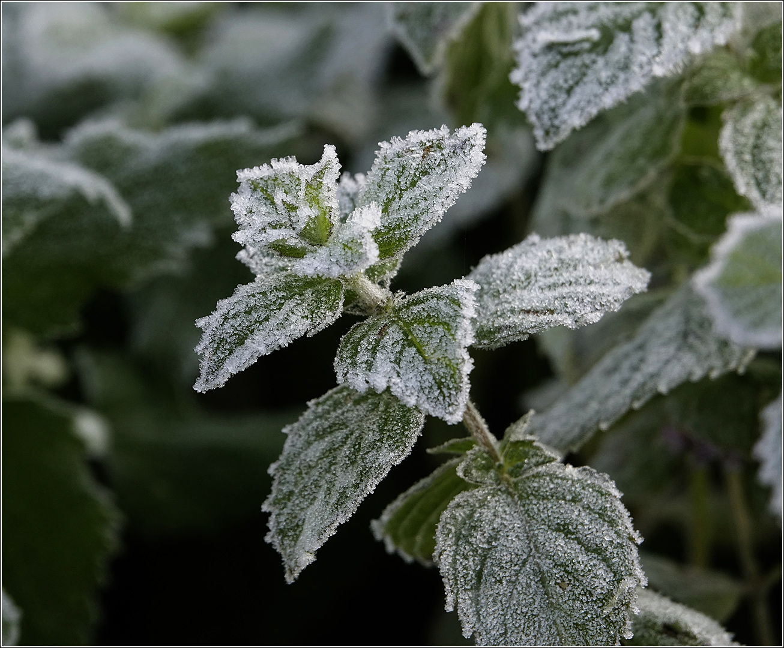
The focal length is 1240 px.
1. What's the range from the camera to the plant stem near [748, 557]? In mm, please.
Roughly 307 millimeters from the viewpoint.
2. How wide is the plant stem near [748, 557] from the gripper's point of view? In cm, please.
It's about 0.4 centimeters across.
